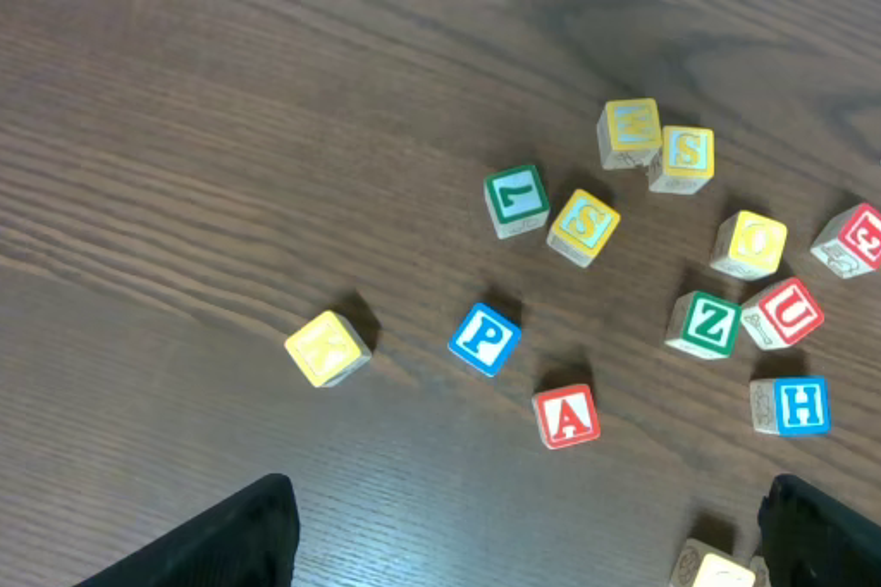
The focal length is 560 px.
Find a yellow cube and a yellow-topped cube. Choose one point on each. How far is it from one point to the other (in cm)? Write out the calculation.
Yellow cube: pixel (584, 226), depth ≈ 31.4 cm
Yellow-topped cube: pixel (630, 135), depth ≈ 32.3 cm
Offset across the image ≈ 6.1 cm
Depth offset = 32.3 − 31.4 = 0.9 cm
Total distance = √(offset across the image² + depth offset²) = √(6.1² + 0.9²) = 6.2 cm
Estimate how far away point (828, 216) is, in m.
0.357
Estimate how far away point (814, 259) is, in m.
0.352
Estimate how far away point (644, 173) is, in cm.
35.2
